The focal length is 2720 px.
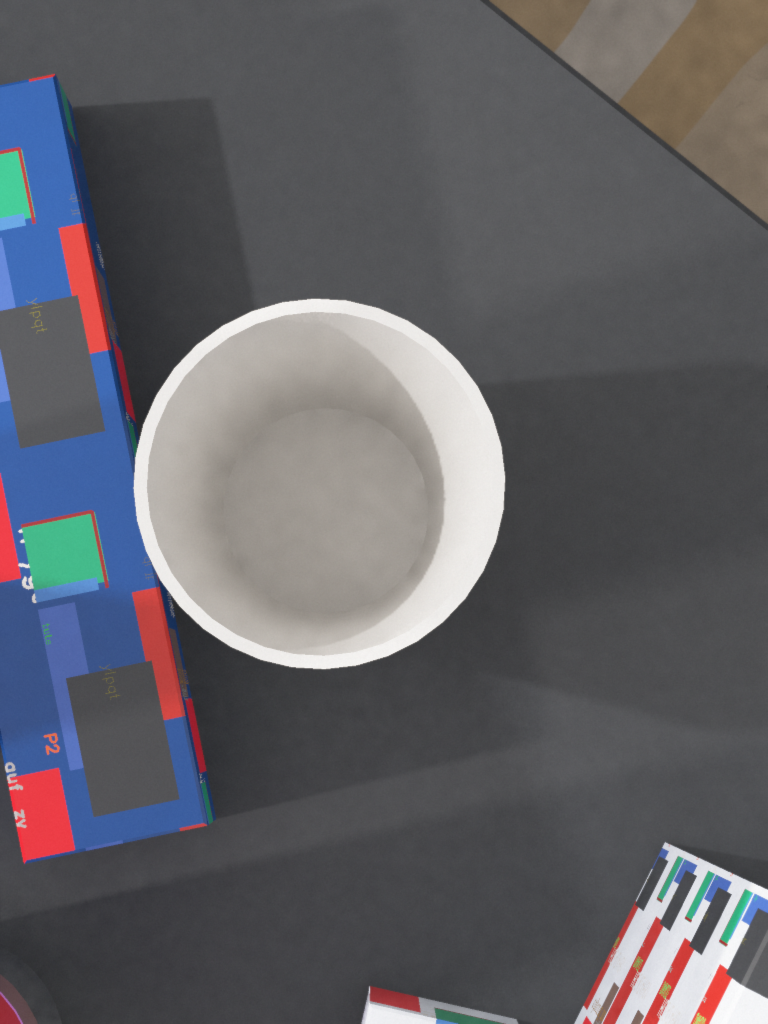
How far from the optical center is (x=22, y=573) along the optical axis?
0.680 metres

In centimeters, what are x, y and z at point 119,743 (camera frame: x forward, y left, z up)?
(67.7, 6.6, -5.8)

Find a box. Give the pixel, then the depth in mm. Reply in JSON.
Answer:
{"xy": [77, 528], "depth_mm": 681}

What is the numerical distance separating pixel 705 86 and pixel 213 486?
701 millimetres

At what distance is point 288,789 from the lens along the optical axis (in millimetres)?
715

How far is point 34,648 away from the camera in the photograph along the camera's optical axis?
679 millimetres

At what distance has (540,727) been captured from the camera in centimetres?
71.7

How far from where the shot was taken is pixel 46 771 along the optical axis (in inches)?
26.63

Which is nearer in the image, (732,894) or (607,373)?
(732,894)

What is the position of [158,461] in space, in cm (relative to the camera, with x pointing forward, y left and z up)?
(63.9, 5.3, 1.2)

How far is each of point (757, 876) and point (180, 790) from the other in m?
0.156

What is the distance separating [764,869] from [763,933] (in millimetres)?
207

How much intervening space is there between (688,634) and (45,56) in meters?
0.231

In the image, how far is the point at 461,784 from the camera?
2.347 feet

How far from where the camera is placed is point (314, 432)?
71.8cm

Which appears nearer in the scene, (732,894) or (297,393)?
(732,894)

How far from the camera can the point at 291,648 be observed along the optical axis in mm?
634
